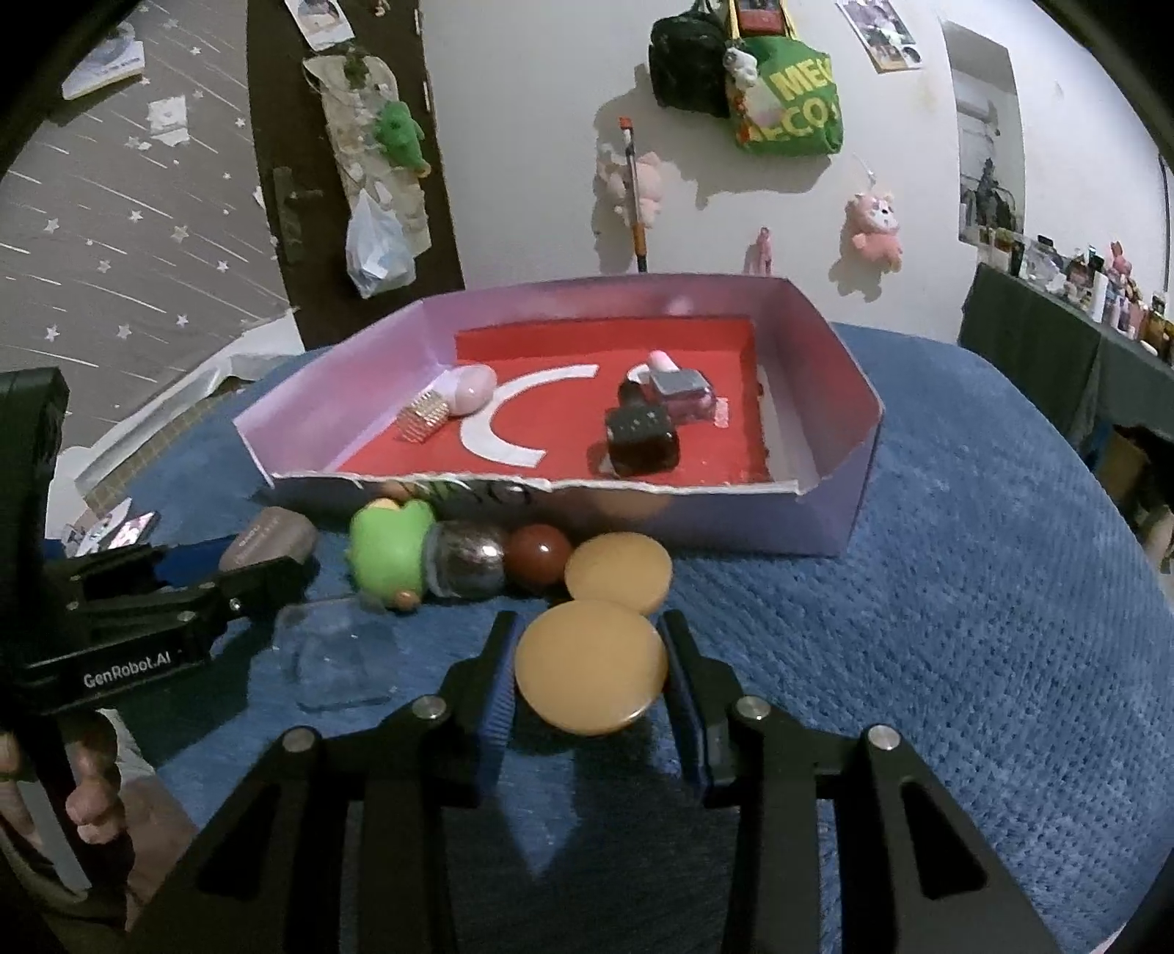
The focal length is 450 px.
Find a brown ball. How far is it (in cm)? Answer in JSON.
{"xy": [540, 555], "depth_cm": 16.5}
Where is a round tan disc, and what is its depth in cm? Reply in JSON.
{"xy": [591, 672], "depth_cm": 10.2}
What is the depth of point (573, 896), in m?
0.087
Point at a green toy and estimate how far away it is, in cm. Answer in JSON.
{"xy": [389, 547], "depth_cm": 16.4}
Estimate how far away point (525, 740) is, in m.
0.127
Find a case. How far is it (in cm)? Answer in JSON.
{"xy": [272, 539], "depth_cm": 16.3}
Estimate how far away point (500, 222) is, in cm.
131.8
